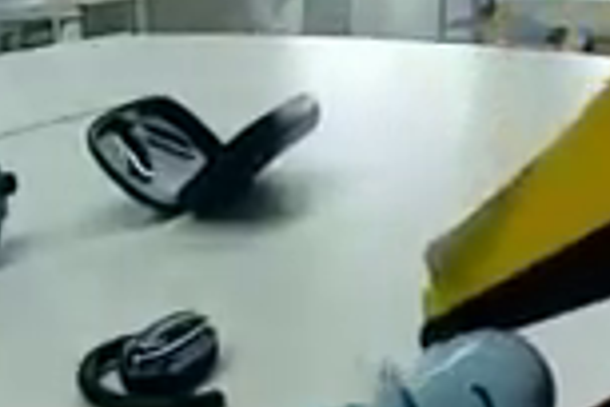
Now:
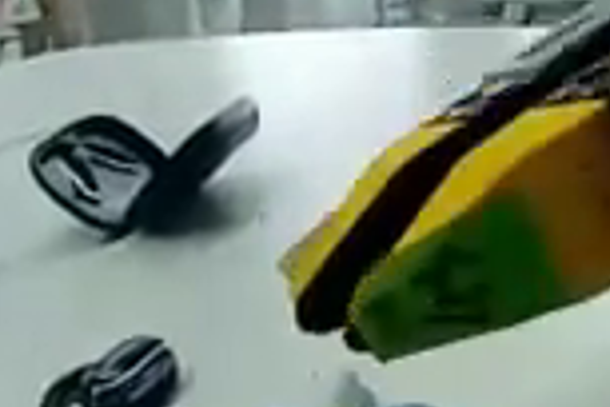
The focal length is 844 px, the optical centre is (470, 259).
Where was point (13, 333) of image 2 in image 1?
[56, 297]
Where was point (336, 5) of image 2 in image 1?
[400, 17]
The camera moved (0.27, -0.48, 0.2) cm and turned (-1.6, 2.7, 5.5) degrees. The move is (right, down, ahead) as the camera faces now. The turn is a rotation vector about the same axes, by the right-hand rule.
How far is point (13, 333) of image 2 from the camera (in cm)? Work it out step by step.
In image 1: (56, 297)
Lens distortion: too large to triangulate
Depth by eye ≈ 25.4 cm
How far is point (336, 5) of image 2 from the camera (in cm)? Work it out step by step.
In image 1: (400, 17)
Lens distortion: too large to triangulate
Depth by eye ≈ 484.2 cm
